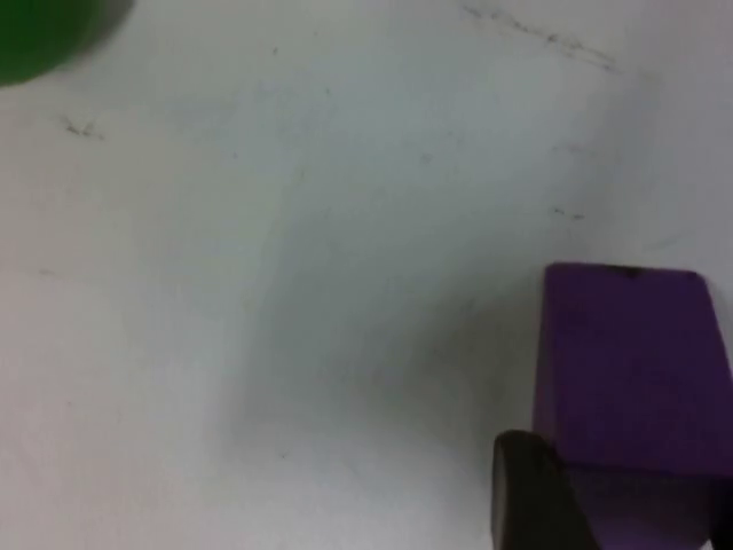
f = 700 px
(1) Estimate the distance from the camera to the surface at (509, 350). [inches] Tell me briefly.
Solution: Approximately 5.3 inches.
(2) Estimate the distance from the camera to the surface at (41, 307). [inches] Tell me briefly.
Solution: Approximately 5.7 inches.
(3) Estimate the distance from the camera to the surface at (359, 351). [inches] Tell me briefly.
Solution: Approximately 5.4 inches.
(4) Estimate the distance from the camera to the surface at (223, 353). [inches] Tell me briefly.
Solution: Approximately 5.5 inches.
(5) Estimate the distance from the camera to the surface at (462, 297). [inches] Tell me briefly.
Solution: Approximately 5.4 inches.
